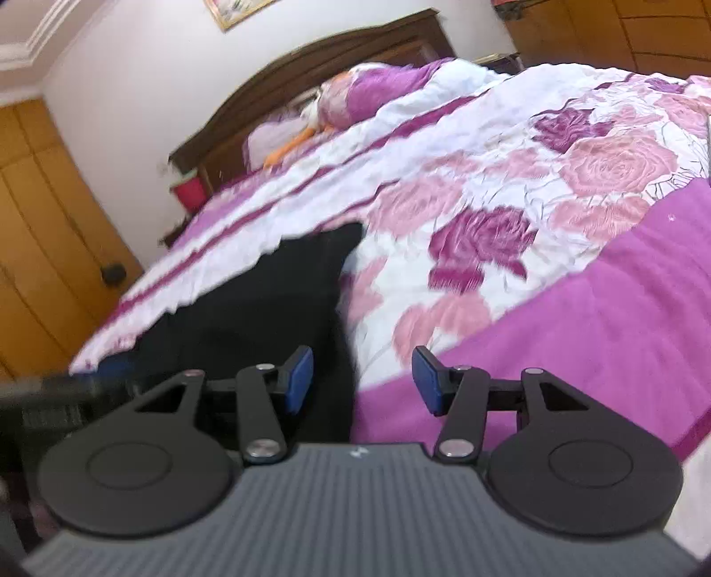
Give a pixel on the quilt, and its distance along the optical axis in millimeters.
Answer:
(489,231), 234 millimeters

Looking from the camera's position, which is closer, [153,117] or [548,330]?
[548,330]

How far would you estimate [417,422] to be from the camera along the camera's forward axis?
14.9cm

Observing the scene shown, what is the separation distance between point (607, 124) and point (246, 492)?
444 mm

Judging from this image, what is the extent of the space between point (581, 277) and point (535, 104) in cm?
38.7

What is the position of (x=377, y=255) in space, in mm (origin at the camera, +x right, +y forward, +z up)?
(15, 289, 16)

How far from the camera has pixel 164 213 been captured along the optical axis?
7.640 feet

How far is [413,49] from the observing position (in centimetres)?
176.9

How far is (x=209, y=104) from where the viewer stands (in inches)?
76.58

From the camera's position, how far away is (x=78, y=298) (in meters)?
1.747

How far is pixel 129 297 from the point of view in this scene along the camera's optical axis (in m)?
0.975

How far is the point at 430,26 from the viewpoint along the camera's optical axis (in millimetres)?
1709

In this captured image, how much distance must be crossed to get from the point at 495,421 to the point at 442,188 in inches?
10.44

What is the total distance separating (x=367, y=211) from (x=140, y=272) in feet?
9.462

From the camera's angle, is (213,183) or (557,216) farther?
(213,183)

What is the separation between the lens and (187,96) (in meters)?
1.895

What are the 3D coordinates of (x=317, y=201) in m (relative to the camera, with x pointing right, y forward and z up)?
(-0.068, 0.506, 0.113)
